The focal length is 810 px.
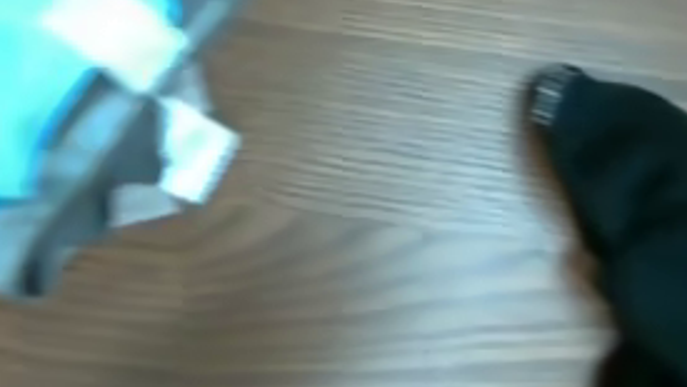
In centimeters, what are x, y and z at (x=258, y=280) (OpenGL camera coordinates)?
(-4.0, -4.1, -39.1)

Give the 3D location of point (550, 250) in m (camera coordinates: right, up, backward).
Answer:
(0.100, -0.027, -0.396)

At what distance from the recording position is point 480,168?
39.6cm

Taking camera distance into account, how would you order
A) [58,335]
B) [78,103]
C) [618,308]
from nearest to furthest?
[78,103]
[618,308]
[58,335]

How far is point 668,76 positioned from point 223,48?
8.70 inches

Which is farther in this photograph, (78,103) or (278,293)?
(278,293)

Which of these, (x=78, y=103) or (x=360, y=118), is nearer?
(x=78, y=103)

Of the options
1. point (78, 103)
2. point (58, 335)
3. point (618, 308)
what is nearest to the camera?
point (78, 103)

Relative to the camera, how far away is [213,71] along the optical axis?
394 millimetres

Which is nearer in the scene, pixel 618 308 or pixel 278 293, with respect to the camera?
pixel 618 308

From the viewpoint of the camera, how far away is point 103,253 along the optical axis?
0.39 meters

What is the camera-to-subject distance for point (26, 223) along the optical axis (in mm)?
305

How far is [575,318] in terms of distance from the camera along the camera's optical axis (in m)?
0.40

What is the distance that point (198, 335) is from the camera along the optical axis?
0.39 metres

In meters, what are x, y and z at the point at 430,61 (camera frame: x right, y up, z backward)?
(0.043, 0.066, -0.397)

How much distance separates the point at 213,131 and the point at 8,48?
4.60 inches

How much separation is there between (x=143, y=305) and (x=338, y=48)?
154 mm

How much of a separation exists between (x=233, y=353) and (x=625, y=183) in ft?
0.64

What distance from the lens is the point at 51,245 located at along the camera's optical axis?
32.2 centimetres

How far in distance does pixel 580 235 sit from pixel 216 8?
0.20 m

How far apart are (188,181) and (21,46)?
116 millimetres

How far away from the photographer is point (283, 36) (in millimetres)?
395

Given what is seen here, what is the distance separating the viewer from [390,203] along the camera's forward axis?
39.4 cm
